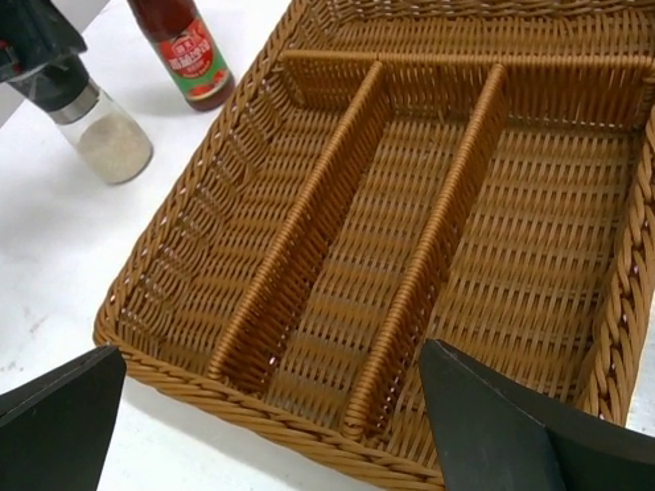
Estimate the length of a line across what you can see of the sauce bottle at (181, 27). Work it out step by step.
Real size ≈ 4.7 cm
Edges: (151, 43), (199, 18)
Size in pixels = sqrt((199 - 151)^2 + (43 - 18)^2) = 54 px
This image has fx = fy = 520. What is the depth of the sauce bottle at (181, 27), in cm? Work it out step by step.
Distance = focal length * real size / size in pixels = 520 * 4.7 / 54 = 45.3 cm
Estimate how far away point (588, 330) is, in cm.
27.8
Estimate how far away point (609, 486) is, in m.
0.062
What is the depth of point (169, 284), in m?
0.376
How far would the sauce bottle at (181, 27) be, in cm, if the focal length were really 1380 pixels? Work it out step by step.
Distance = focal length * real size / size in pixels = 1380 * 4.7 / 54 = 120.1 cm
